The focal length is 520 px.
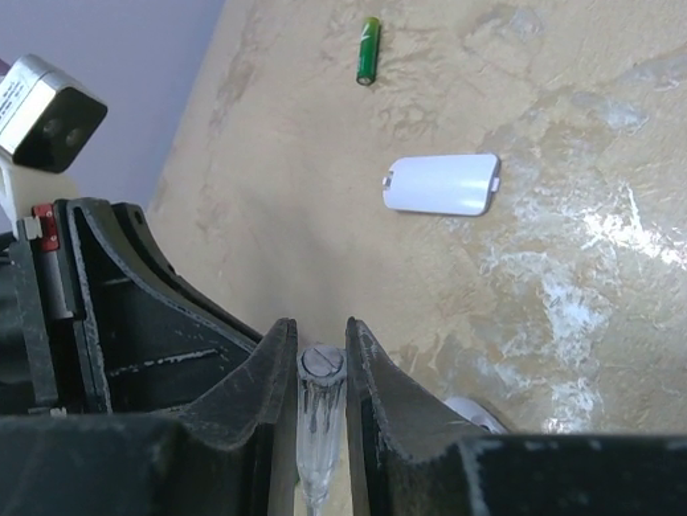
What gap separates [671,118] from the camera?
17.0 centimetres

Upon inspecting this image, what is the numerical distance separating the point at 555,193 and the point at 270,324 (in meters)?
0.200

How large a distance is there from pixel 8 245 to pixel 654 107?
0.266m

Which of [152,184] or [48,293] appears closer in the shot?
[48,293]

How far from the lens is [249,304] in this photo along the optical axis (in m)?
0.366

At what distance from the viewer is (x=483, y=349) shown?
0.202 m

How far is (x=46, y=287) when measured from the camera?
0.695ft

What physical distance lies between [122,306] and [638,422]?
7.86 inches

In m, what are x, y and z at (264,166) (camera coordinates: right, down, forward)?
(-0.062, -0.072, 0.407)

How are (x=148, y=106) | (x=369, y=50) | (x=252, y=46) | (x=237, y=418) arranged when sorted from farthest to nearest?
(x=148, y=106) > (x=252, y=46) > (x=369, y=50) > (x=237, y=418)

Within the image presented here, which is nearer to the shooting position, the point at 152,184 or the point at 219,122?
the point at 219,122

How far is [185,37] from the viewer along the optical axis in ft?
2.076

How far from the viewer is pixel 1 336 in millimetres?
220

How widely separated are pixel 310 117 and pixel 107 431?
1.153ft

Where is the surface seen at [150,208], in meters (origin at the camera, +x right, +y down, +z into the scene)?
(-0.242, -0.062, 0.645)

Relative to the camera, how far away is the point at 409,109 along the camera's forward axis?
279 mm

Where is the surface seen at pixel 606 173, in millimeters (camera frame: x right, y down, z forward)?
(91, -29, 182)

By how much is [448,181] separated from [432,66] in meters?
0.078

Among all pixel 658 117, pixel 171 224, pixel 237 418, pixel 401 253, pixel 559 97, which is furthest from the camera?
pixel 171 224

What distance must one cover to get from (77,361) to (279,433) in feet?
0.587

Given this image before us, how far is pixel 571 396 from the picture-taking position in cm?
17.1

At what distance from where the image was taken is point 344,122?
32.9 centimetres
